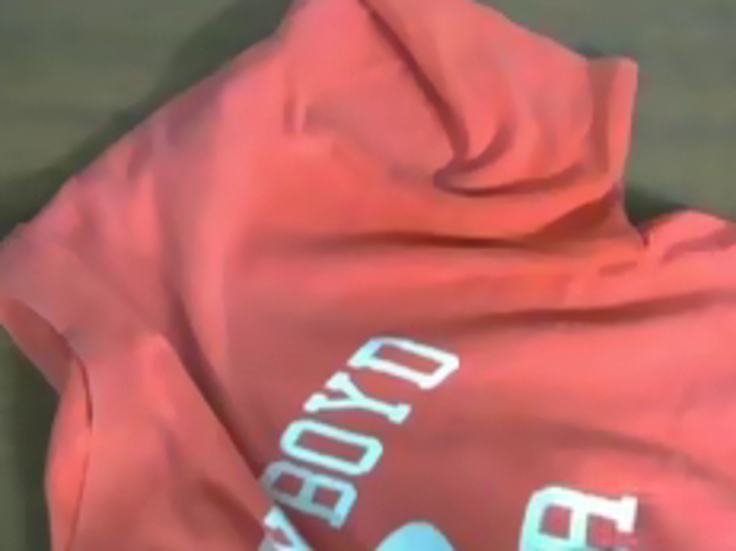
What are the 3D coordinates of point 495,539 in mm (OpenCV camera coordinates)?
(53, 113, 457)

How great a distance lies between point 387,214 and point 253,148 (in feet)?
0.22

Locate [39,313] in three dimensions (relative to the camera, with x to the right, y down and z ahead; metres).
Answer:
(-0.136, 0.016, 0.417)

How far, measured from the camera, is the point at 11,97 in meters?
0.44

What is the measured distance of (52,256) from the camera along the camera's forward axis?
420 mm

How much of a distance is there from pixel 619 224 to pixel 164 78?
22.2cm

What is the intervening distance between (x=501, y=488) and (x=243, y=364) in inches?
4.91

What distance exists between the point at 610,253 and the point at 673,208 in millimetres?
50

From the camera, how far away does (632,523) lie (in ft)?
1.57

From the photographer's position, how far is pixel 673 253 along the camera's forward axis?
504mm

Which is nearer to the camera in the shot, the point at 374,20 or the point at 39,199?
the point at 39,199

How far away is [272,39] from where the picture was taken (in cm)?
47.2

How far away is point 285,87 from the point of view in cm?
46.8

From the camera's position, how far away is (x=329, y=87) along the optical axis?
476 mm

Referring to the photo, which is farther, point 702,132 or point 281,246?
point 702,132

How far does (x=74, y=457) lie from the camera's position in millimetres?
412

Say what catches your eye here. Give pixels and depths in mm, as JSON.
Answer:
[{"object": "shirt", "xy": [485, 399], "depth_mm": 471}]
